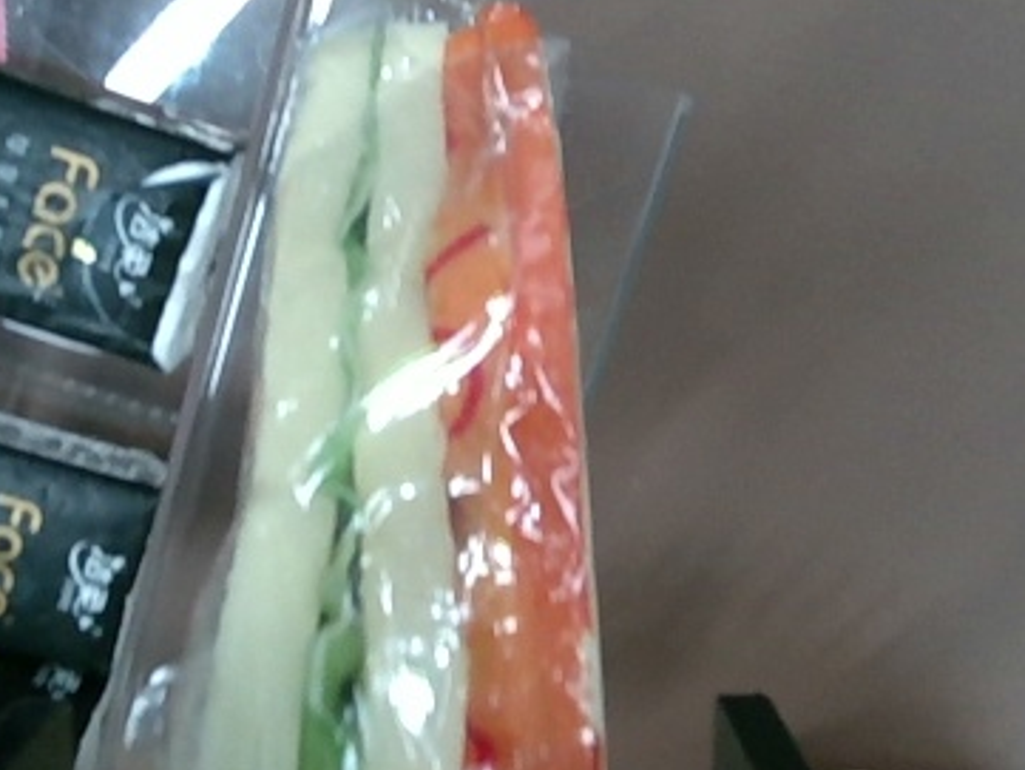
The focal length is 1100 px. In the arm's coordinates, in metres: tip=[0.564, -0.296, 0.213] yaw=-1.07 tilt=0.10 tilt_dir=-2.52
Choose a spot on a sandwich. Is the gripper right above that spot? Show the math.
Sandwich: pixel (404, 501)
Where the gripper would land: (403, 707)
Offset right in the picture: about 0.001 m
Offset up in the picture: about 0.031 m
Picture right, in the arm's axes = (cos(yaw), sin(yaw)) = (cos(-1.07), sin(-1.07)) = (0.480, -0.877)
Picture up, in the arm's axes = (-sin(yaw), cos(yaw)) = (0.877, 0.480)
Move = offset right * picture right + offset up * picture up = 0.001 * (0.480, -0.877) + 0.031 * (0.877, 0.480) = (0.028, 0.014) m
Target = tip + move = (0.564, -0.296) + (0.028, 0.014) = (0.592, -0.282) m
Length of the move = sqrt(0.028^2 + 0.014^2) = 0.031 m
Lined up (within 0.02 m)? 0.031 >= 0.02, so no
